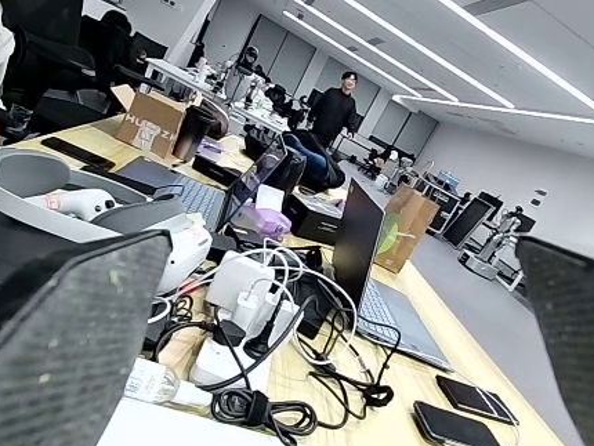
1. What's the front-to-back distance from pixel (216,445) to pixel (131,131), relative to the camera?
79.0 centimeters
2. Seen from the camera, which is farther off, pixel (391,261) or pixel (383,399)?
pixel (391,261)
3. How far is pixel (194,129) from pixel (333,408)?
98.1 centimeters
4. Estimate the distance from the camera to pixel (194,129).
130.4 centimeters
5. At what distance from the camera does pixel (433,327) appear?
100.7 centimeters
